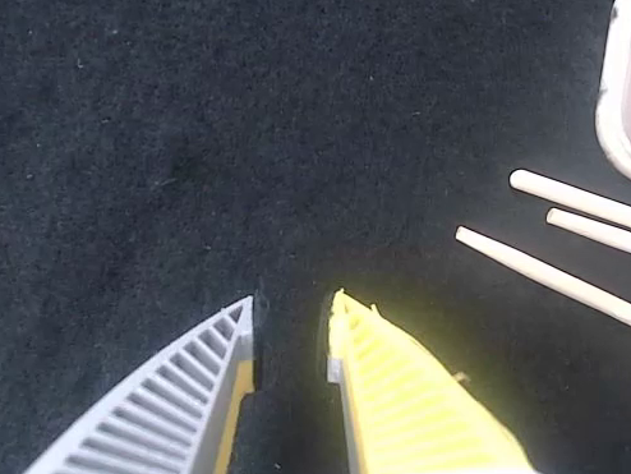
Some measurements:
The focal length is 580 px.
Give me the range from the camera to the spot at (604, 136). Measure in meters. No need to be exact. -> Its depth is about 0.17 m.
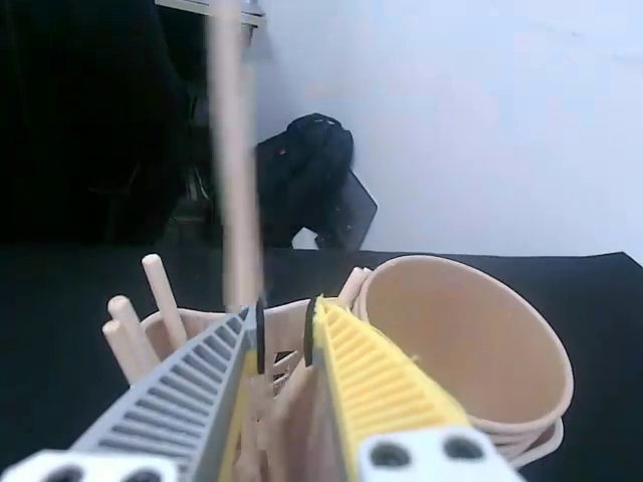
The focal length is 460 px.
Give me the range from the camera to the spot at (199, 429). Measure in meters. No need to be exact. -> Its depth is about 0.08 m.
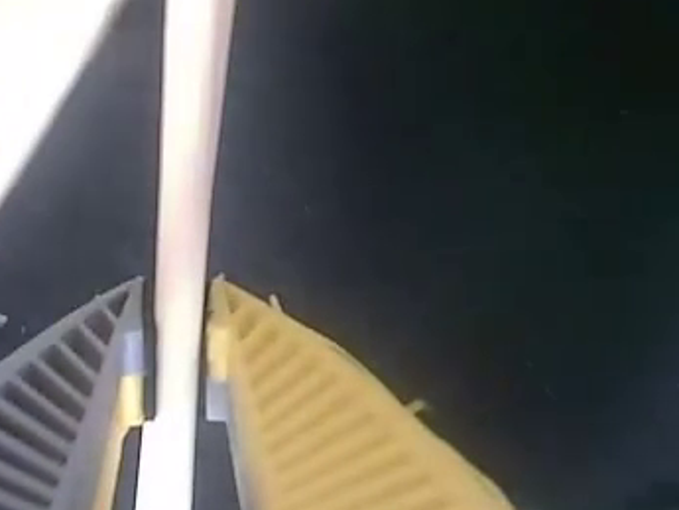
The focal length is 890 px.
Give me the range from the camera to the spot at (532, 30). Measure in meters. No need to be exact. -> Its depth is about 0.16 m.
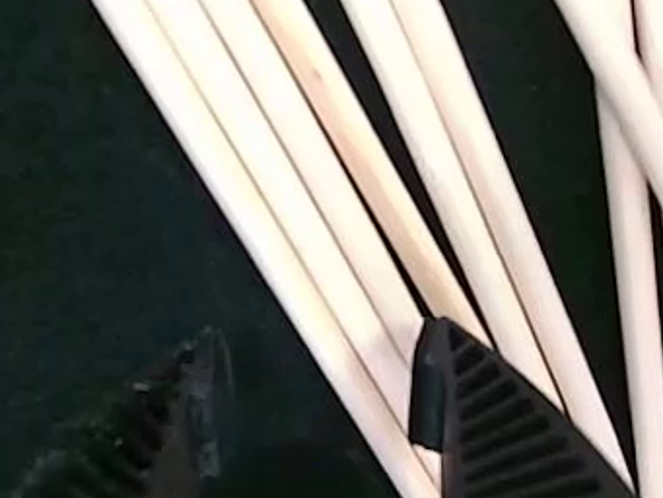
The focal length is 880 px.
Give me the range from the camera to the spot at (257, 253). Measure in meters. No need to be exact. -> Its depth is about 0.13 m.
